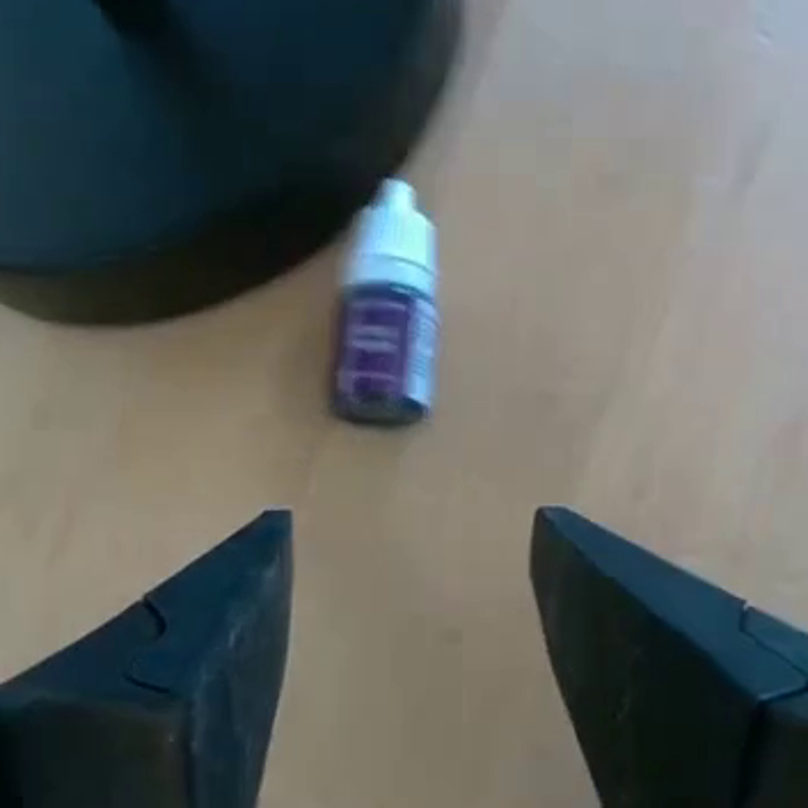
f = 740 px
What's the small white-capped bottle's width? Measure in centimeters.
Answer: 1.7 cm
